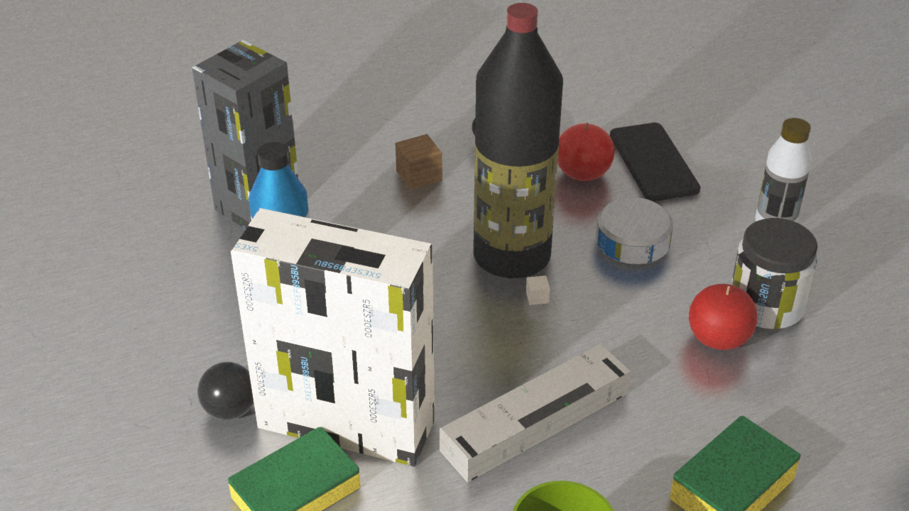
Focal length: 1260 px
Query: Estimate the distance between the camera and the phone located at (655, 162). Roughly is fine.
Result: ~154 centimetres
Query: Between the cube located at (419, 162) and the box located at (241, 121), what's the distance? Roughly is fine.
Result: ~24 centimetres
Query: Less than 90 centimetres from the camera: is that where the ball located at (226, 391) is? (Y/N)
Result: N
